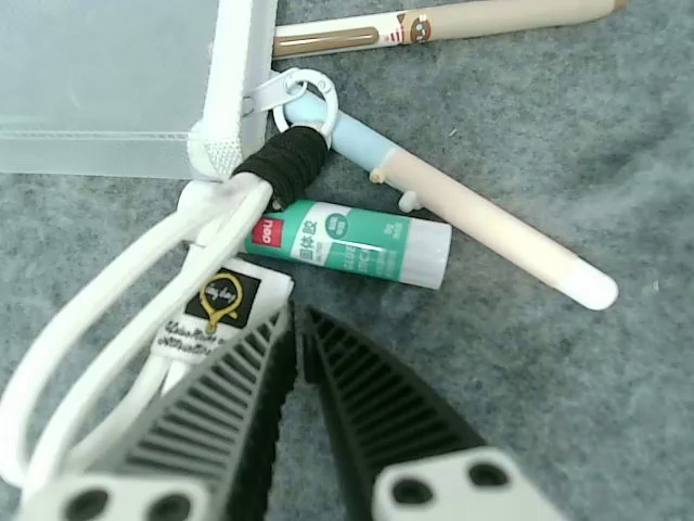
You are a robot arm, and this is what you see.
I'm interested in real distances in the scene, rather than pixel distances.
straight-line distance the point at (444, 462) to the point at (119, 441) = 55 millimetres
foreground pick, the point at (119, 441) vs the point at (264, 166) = the point at (119, 441)
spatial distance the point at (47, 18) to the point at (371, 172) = 153 millimetres
